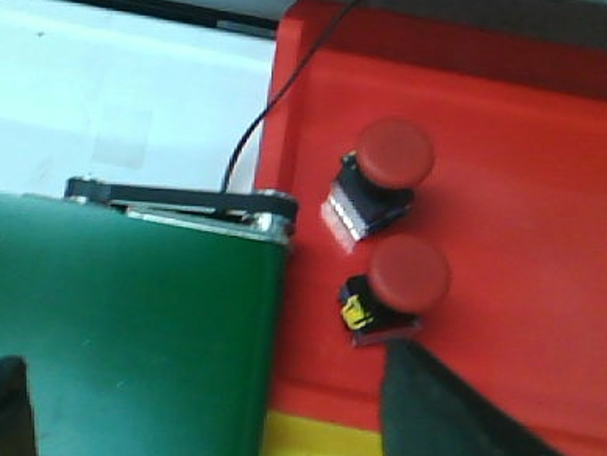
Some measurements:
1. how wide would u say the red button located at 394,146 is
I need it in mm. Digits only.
36
